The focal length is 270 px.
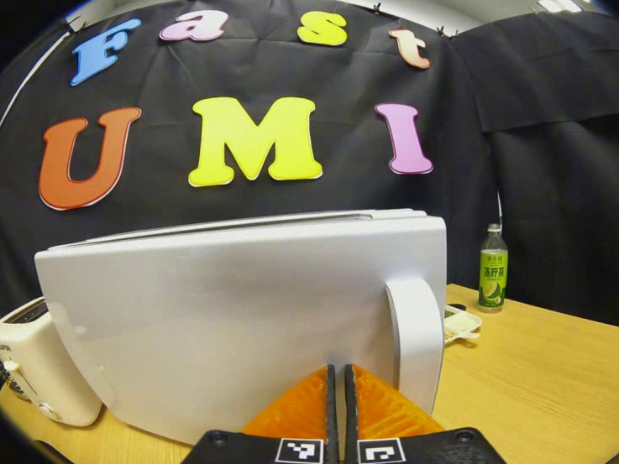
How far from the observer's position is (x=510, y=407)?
184 mm

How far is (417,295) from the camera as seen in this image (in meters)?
0.12

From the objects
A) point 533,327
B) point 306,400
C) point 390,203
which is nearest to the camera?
point 306,400

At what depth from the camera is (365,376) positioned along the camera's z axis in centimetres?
11.6

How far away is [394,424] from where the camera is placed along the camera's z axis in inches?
2.84

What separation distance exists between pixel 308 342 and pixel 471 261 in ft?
2.97

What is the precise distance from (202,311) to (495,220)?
3.574 feet

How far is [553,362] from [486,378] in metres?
0.13

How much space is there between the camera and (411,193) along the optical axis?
0.77 metres

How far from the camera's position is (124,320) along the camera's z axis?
0.12 meters

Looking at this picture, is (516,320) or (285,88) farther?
(285,88)

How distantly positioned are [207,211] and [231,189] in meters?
0.08

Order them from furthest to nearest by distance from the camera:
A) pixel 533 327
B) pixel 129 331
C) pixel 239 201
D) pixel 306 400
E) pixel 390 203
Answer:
pixel 390 203 > pixel 239 201 > pixel 533 327 > pixel 129 331 > pixel 306 400

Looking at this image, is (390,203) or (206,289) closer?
(206,289)

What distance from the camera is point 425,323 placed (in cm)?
10.9

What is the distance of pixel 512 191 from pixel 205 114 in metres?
1.07

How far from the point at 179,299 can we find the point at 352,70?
0.92 metres

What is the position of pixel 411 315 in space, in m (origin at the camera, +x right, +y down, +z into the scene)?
(0.047, 0.044, 0.112)

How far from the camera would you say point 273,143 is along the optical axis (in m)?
0.67

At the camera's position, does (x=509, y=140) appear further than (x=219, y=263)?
Yes

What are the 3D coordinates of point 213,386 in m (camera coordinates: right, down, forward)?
(-0.061, 0.101, 0.128)

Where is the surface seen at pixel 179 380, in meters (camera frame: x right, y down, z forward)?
(-0.084, 0.099, 0.127)

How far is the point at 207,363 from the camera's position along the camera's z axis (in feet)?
0.42
